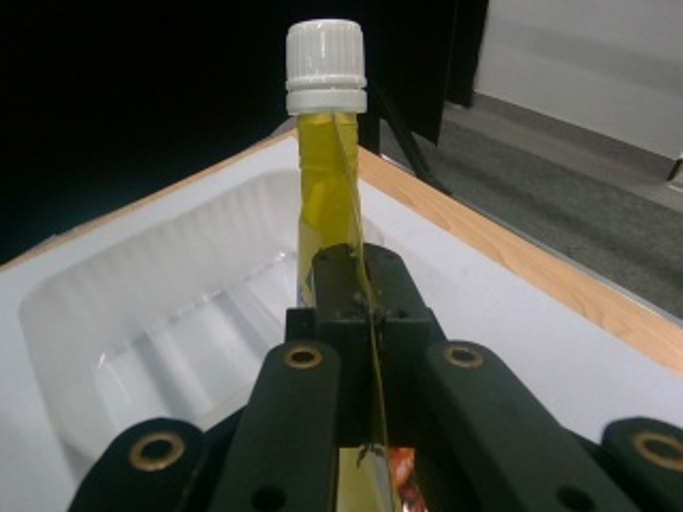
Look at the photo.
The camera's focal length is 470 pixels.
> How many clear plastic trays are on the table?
One
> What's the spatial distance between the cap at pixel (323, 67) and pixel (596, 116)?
About 1772 millimeters
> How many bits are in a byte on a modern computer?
Eight bits
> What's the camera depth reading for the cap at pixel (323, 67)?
About 108 millimeters
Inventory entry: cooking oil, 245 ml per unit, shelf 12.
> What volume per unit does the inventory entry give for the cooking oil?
The entry gives 245 ml per unit.
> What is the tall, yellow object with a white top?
A bottle
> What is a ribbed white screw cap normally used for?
Sealing a bottle
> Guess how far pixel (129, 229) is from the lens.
About 502 millimeters
